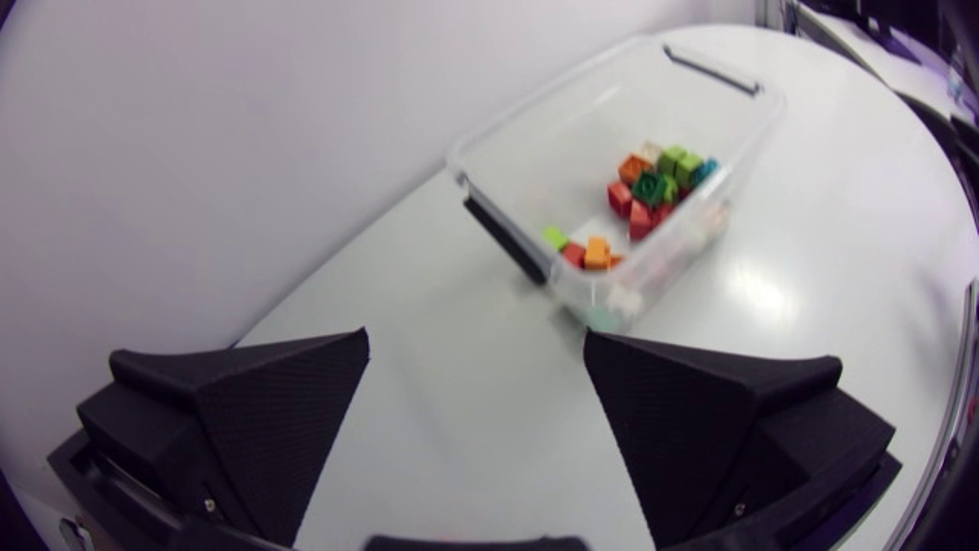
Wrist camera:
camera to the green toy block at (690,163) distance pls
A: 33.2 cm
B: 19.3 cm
A
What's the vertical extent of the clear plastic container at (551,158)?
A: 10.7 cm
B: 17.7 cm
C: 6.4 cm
B
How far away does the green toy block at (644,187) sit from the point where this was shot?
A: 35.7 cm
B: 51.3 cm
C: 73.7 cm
A
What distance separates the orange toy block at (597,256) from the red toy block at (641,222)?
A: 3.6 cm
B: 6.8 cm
B
